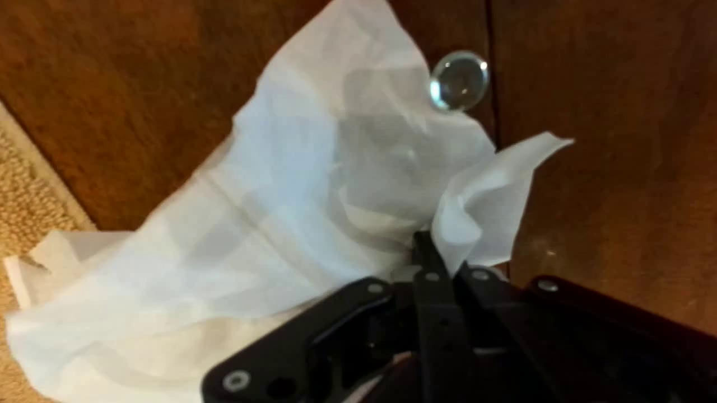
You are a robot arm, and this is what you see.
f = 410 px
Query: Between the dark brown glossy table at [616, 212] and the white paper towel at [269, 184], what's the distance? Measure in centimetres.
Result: 14.1 centimeters
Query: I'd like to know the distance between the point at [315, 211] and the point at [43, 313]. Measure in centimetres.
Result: 10.4 centimeters
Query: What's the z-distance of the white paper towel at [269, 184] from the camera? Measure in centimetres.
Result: 14.4 centimeters
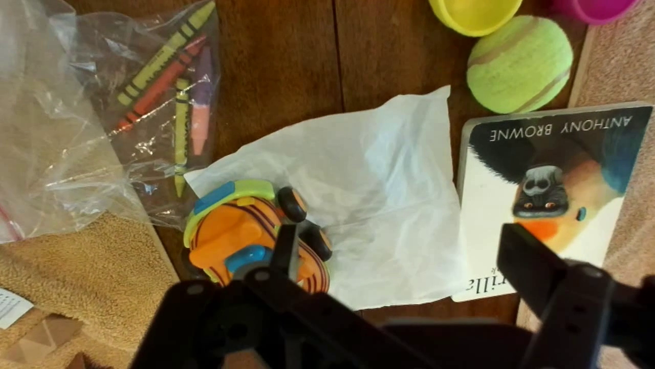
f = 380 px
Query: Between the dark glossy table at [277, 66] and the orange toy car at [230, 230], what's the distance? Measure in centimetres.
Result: 11.6 centimeters
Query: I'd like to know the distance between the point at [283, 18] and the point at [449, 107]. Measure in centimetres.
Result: 14.2 centimeters
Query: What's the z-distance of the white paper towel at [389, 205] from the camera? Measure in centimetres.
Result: 31.6 centimeters
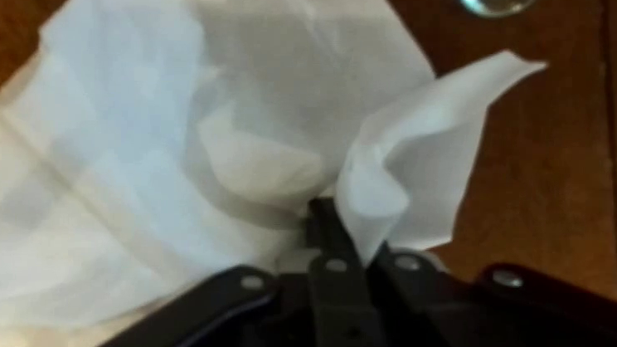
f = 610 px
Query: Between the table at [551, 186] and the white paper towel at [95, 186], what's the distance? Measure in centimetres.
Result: 12.6 centimeters
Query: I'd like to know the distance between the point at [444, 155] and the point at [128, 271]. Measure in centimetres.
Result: 8.5 centimeters
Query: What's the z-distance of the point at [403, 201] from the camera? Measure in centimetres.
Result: 14.9 centimeters
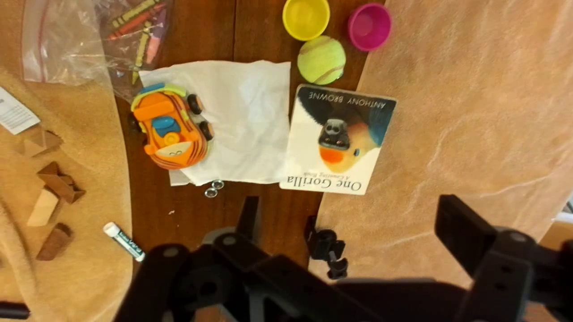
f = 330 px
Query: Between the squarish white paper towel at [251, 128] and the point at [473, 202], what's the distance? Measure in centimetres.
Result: 49.8 centimeters
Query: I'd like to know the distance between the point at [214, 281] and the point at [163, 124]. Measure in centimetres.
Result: 36.4 centimeters
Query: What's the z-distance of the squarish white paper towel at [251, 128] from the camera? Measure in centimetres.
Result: 50.5 centimeters
